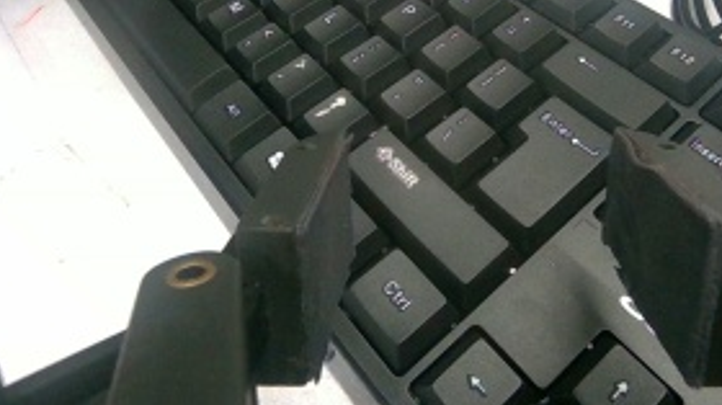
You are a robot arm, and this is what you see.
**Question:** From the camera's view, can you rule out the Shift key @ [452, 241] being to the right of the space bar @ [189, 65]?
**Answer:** no

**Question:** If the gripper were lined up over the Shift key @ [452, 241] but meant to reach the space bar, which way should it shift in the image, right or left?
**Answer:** left

